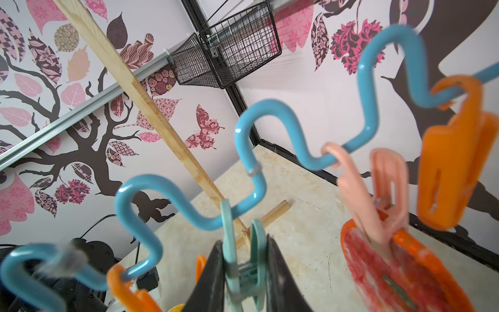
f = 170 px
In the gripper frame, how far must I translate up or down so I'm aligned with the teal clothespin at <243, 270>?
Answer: Down by 1 mm.
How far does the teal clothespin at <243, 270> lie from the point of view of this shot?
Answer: 87 mm.
